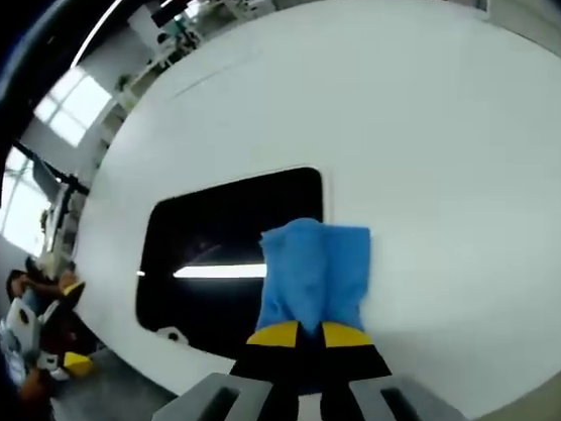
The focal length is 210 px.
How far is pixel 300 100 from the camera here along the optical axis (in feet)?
0.769

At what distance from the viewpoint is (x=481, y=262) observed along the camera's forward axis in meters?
0.096

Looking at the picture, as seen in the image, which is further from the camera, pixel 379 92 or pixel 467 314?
pixel 379 92

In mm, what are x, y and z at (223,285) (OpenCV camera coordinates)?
(-48, 61, 166)

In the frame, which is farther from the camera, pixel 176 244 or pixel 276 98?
pixel 276 98

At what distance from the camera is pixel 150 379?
16.2cm

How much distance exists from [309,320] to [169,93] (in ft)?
2.312

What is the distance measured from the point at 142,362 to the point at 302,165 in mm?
303

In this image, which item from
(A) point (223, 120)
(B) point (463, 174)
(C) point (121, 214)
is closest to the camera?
(B) point (463, 174)

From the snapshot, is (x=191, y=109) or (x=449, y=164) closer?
(x=449, y=164)

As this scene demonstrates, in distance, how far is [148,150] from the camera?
373 millimetres

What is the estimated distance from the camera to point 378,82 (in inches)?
7.98

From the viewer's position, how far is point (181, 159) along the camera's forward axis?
11.29 inches

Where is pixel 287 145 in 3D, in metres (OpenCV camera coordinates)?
(0.006, -0.065, 0.208)

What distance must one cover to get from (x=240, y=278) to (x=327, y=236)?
81mm

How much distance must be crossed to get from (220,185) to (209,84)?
0.321 m

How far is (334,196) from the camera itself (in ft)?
0.538

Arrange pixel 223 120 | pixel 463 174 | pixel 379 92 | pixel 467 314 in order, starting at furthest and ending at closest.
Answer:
pixel 223 120, pixel 379 92, pixel 463 174, pixel 467 314

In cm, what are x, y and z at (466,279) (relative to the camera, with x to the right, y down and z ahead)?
(12.5, 4.4, 9.8)

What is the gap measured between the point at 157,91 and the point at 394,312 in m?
0.949

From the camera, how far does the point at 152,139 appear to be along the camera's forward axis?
0.389 m

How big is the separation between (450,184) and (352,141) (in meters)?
0.094

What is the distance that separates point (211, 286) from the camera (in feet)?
0.558
